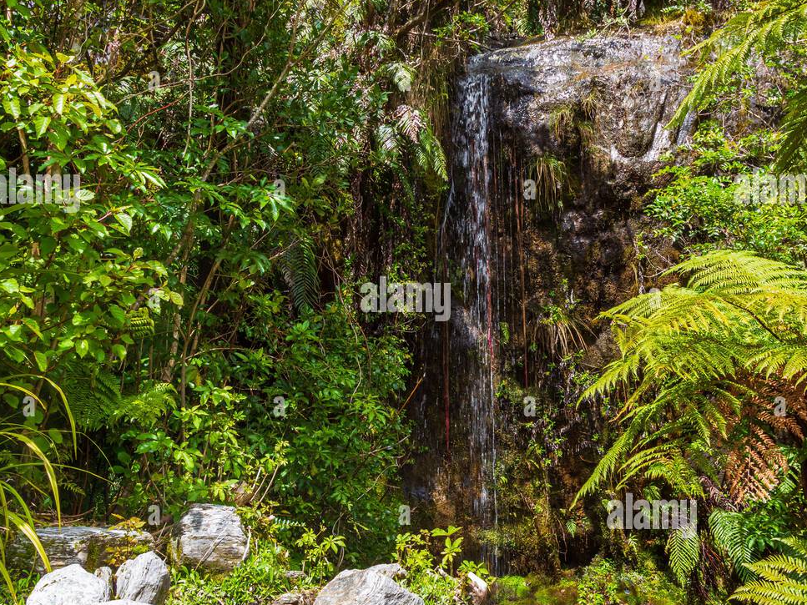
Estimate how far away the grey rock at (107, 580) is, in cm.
290.6
